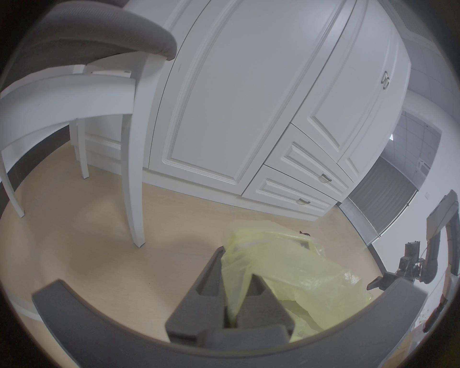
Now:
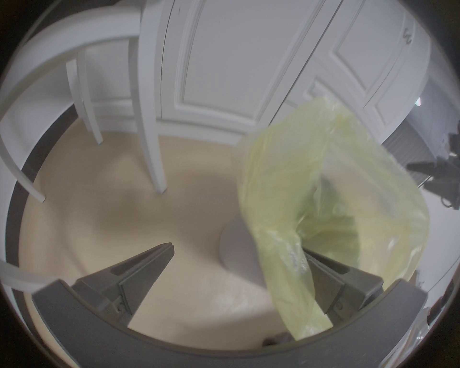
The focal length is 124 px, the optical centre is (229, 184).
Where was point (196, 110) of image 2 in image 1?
[182, 167]
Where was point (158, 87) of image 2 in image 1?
[149, 140]
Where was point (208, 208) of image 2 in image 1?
[184, 266]
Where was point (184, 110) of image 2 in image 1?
[170, 166]
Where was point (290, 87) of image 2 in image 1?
[269, 152]
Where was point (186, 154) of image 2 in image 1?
[168, 208]
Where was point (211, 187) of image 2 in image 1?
[189, 245]
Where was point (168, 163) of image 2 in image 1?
[148, 215]
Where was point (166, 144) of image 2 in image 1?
[149, 194]
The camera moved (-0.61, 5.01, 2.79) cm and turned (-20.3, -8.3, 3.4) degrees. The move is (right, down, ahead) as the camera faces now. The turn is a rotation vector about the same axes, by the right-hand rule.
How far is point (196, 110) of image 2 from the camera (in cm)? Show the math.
In image 1: (182, 167)
Lens distortion: too large to triangulate
Depth: about 38.3 cm
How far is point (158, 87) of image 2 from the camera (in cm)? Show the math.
In image 1: (149, 140)
Lens distortion: too large to triangulate
Depth: about 28.8 cm
